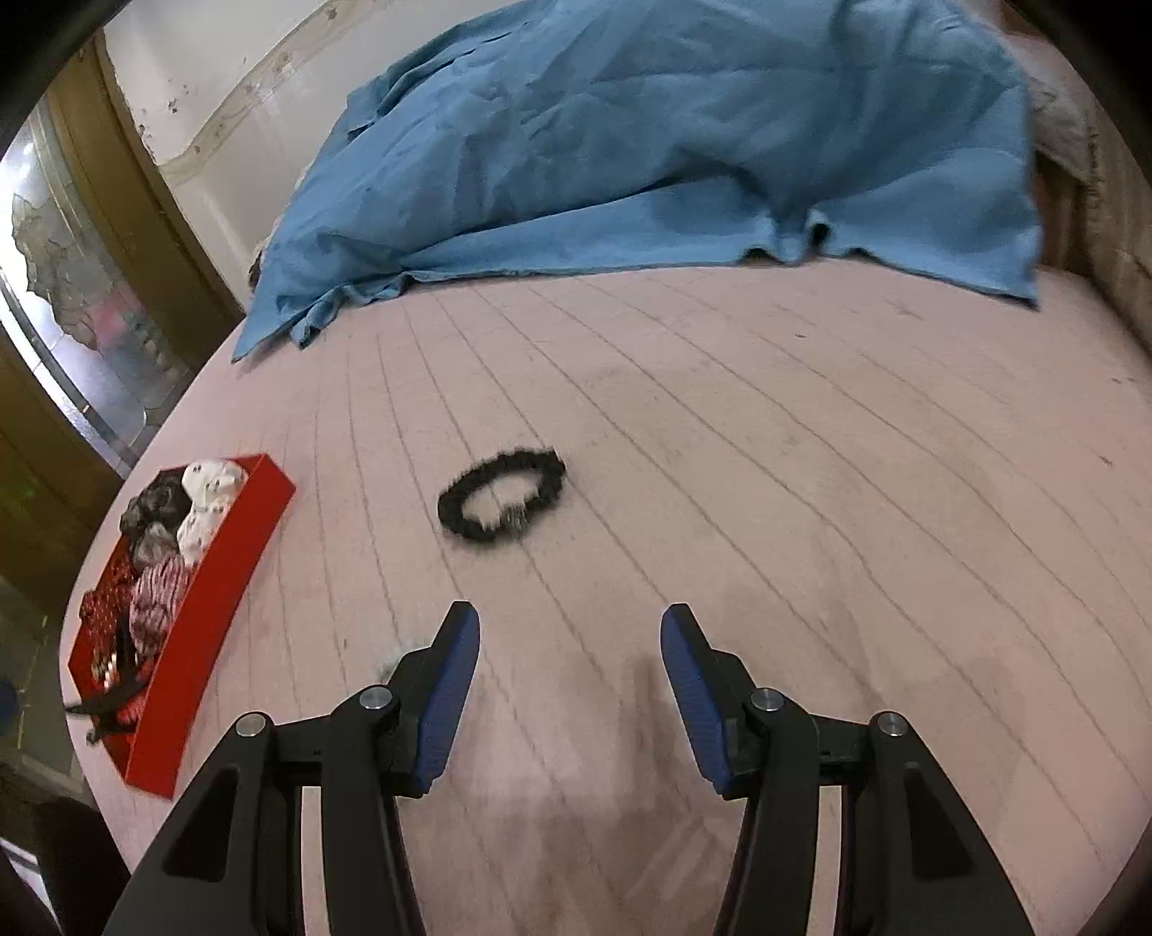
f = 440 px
Q: Give me the signed offset of the black scrunchie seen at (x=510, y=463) from the camera along each of the axes x right, y down, z forward, in centimetres.
A: (-2.8, -1.6, 21.0)
